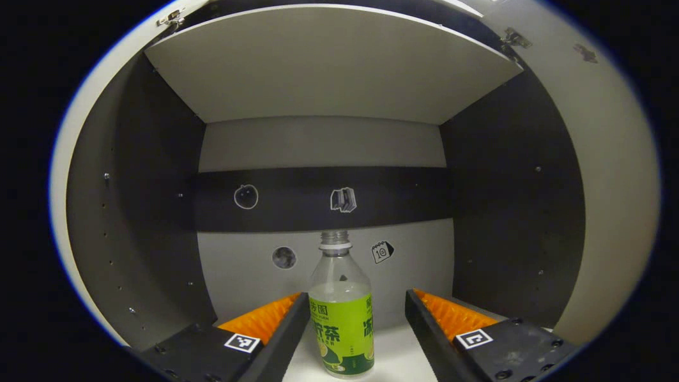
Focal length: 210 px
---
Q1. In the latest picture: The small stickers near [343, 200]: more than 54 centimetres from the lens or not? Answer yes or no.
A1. No

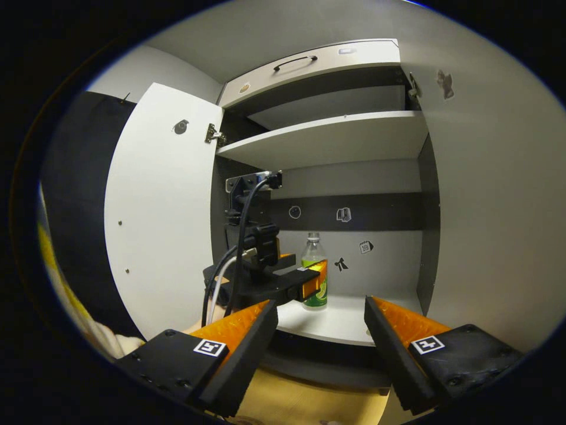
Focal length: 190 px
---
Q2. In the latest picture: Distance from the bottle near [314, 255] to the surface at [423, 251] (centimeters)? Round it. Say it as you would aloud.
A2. Twenty-nine centimetres

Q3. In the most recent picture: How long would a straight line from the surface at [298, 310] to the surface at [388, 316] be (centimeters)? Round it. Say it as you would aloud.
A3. Thirty-nine centimetres

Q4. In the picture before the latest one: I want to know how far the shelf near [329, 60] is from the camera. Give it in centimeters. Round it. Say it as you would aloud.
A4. Twenty-one centimetres

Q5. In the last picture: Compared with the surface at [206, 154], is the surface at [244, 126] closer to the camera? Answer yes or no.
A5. No

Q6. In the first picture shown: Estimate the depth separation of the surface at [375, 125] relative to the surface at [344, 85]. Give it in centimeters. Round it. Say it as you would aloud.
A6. Ten centimetres

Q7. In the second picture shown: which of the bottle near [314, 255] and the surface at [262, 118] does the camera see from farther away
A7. The surface at [262, 118]

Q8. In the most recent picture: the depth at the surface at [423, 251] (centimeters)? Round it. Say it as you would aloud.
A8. Thirty-nine centimetres

